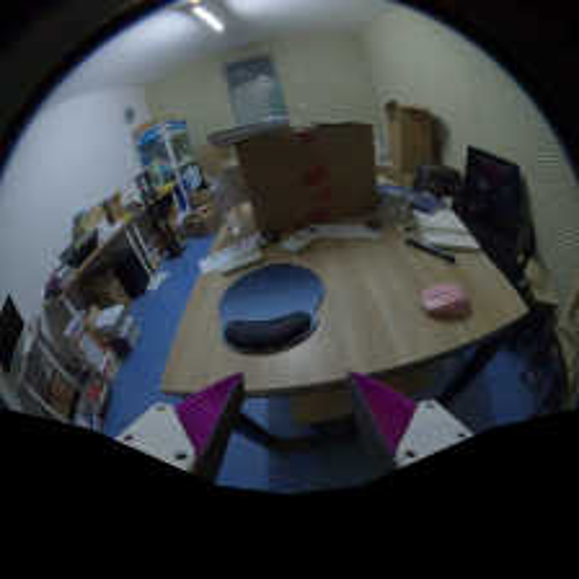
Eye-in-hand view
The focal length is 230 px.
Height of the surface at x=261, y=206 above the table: 102 mm.
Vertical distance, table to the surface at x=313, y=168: 184 mm.
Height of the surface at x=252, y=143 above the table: 297 mm.
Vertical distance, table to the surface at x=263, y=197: 128 mm.
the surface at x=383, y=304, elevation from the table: 0 mm.
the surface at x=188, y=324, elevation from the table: 0 mm.
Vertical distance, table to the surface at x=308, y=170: 180 mm.
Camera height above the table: 312 mm.
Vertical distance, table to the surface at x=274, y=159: 234 mm.
